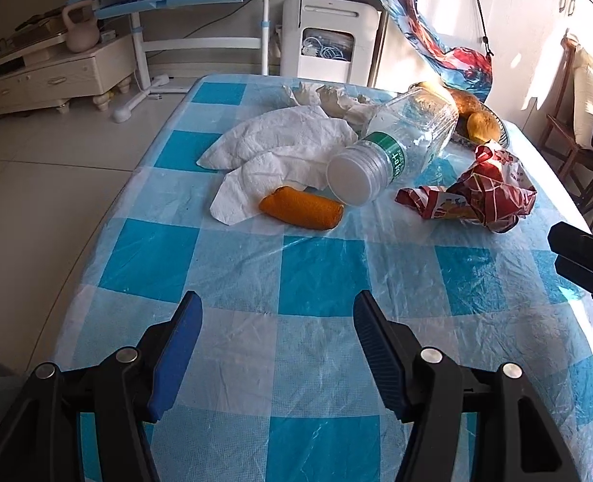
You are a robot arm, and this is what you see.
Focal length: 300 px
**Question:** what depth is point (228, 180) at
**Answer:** I'd say 20.0 centimeters.

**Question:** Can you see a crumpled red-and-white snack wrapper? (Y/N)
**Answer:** Y.

